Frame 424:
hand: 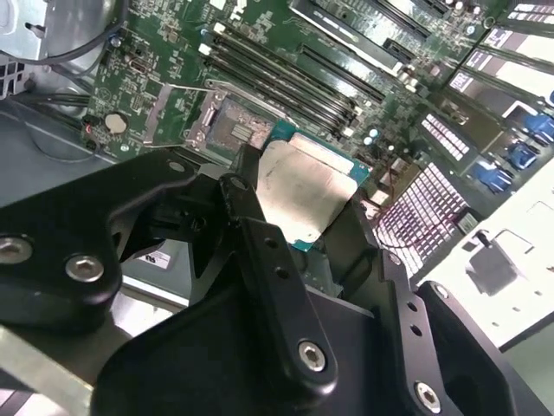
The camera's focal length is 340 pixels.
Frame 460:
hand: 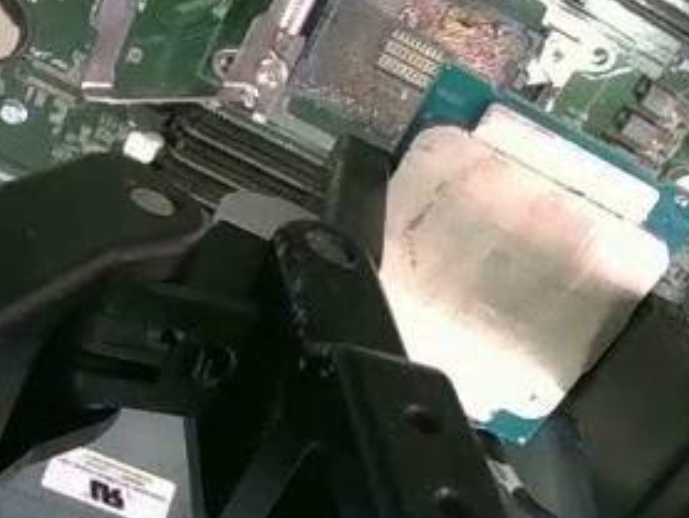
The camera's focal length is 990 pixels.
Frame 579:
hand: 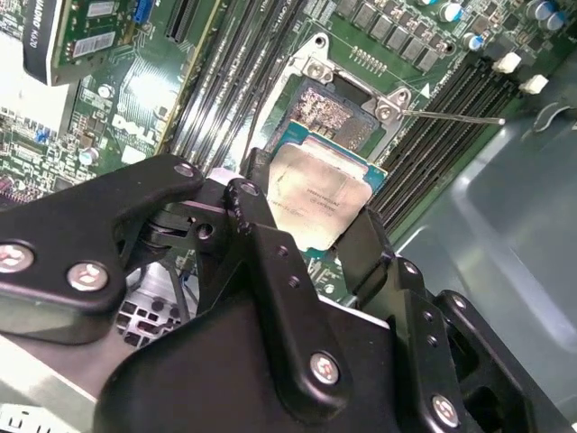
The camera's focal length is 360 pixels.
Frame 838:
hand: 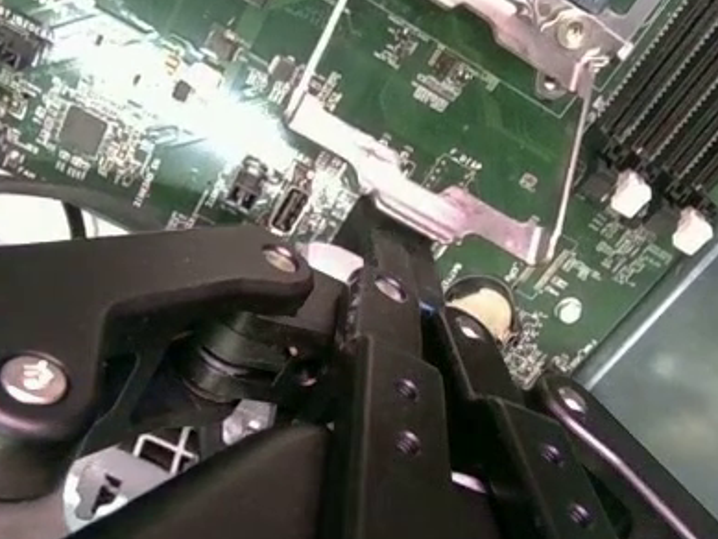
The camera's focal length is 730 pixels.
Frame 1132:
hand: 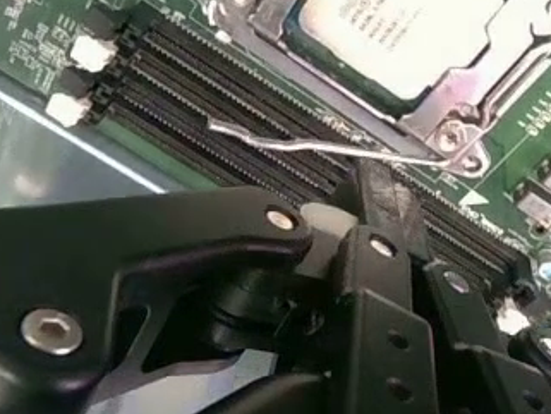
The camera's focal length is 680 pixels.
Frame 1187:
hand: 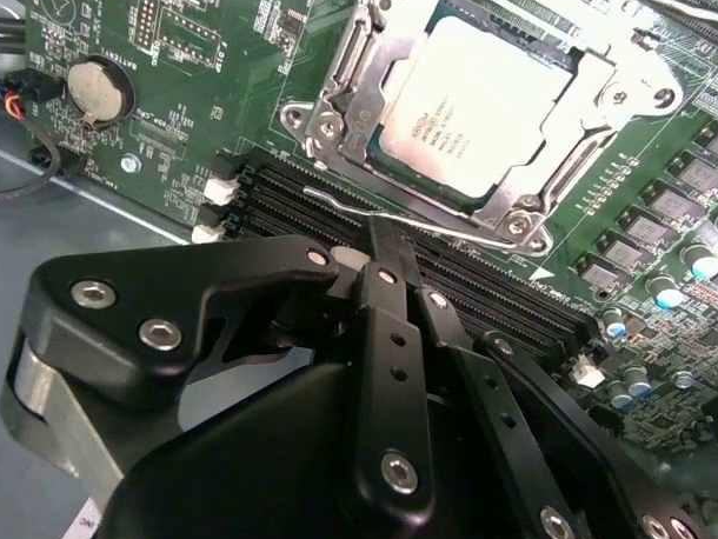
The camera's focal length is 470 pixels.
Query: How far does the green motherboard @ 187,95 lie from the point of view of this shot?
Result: Around 15.8 cm.
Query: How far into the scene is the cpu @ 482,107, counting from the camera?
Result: Its depth is about 13.5 cm.
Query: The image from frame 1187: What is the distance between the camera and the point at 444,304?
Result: About 13.1 cm.
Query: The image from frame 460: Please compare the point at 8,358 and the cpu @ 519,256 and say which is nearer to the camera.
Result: Looks like the point at 8,358.
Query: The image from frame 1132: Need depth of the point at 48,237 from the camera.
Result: Around 8.7 cm.
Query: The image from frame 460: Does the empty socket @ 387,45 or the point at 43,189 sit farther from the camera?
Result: The farther one is the empty socket @ 387,45.
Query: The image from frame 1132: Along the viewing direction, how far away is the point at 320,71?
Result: 19.0 cm.
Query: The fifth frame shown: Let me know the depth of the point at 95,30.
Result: Its depth is about 18.4 cm.
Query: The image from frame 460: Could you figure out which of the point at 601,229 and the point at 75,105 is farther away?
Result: The more distant is the point at 75,105.
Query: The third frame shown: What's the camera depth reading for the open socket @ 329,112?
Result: Around 20.6 cm.
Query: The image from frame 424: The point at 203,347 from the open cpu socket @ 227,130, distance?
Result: Straight line: 29.7 cm.
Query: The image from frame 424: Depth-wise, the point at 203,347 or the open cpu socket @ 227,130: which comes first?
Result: It looks like the point at 203,347 is nearer.
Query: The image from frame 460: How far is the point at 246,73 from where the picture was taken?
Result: I'd say 29.7 cm.
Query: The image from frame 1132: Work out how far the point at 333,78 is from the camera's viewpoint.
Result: It's roughly 19.1 cm from the lens.
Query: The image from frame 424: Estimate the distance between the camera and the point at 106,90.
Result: Looks like 32.4 cm.
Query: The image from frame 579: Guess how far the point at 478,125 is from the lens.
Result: The camera is 21.1 cm from the point at 478,125.
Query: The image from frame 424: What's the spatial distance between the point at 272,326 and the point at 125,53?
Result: They're about 31.8 cm apart.
